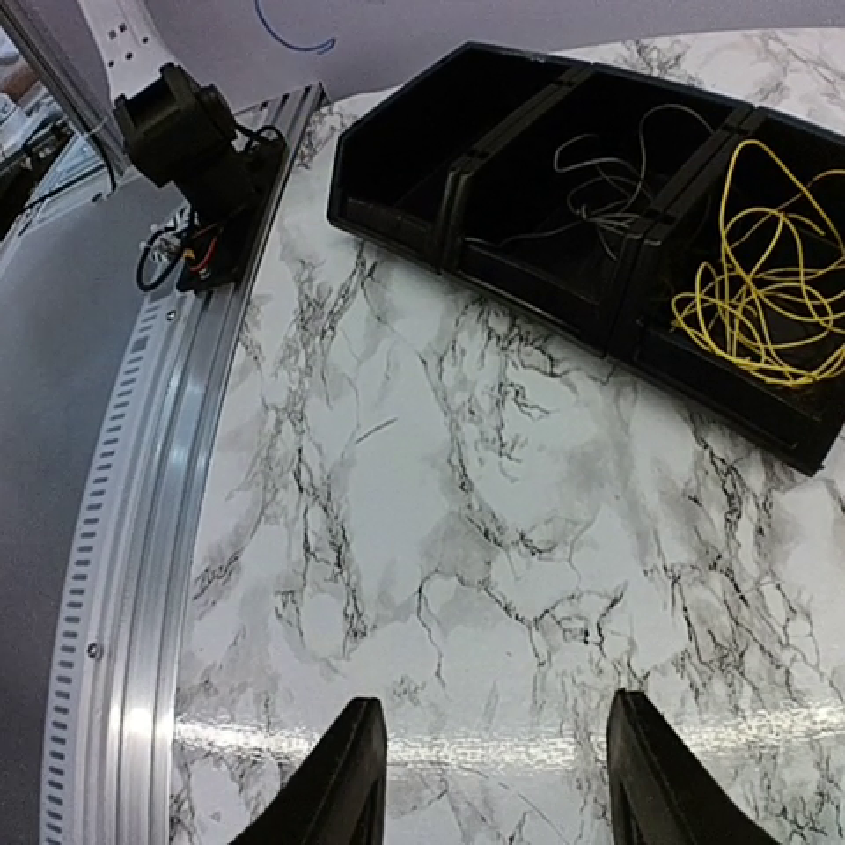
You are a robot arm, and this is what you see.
depth from camera for the black bin at (794, 421)
Use a full sentence. Measured from the camera, the black bin at (794, 421) is 9.8 in away.
Looking down from my wrist, is the black bin at (794, 421) off to my left? no
